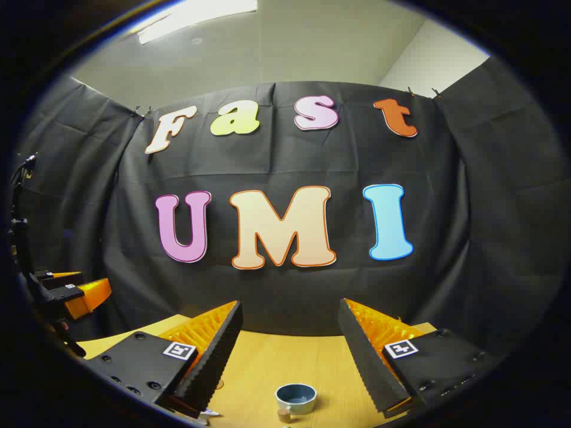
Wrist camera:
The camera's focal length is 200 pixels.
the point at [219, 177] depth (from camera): 27.0 in.
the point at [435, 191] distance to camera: 23.3 in.
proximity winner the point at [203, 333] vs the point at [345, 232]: The point at [203, 333].
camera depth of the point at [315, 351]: 18.2 in.
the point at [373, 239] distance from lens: 23.8 in.
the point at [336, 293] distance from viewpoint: 23.2 in.
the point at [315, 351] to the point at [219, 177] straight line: 30.7 in.
